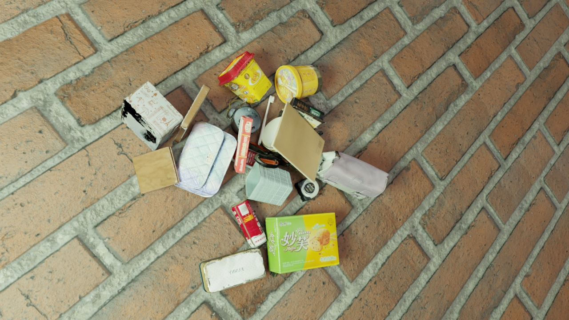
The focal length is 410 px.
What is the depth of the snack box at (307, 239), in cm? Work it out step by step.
Endpoints: (266, 246), (337, 240)
Physical span ≈ 20.8 cm
Apparent span = √((337 − 266)² + (246 − 240)²) = 71 px
Depth = focal length × physical span ÷ apparent span = 410 × 20.8 ÷ 71 = 120.1 cm
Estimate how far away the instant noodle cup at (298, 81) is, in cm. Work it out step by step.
Endpoints: (274, 82), (322, 82)
Physical span ≈ 15.1 cm
Apparent span = 322 − 274 = 48 px
Depth = focal length × physical span ÷ apparent span = 410 × 15.1 ÷ 48 = 129.0 cm
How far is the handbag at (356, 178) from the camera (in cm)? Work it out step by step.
Endpoints: (320, 160), (384, 190)
Physical span ≈ 21.9 cm
Apparent span = √((384 − 320)² + (190 − 160)²) = 71 px
Depth = focal length × physical span ÷ apparent span = 410 × 21.9 ÷ 71 = 126.5 cm
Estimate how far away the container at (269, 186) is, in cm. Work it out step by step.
Endpoints: (245, 179), (292, 190)
Physical span ≈ 13.9 cm
Apparent span = √((292 − 245)² + (190 − 179)²) = 48 px
Depth = focal length × physical span ÷ apparent span = 410 × 13.9 ÷ 48 = 118.7 cm
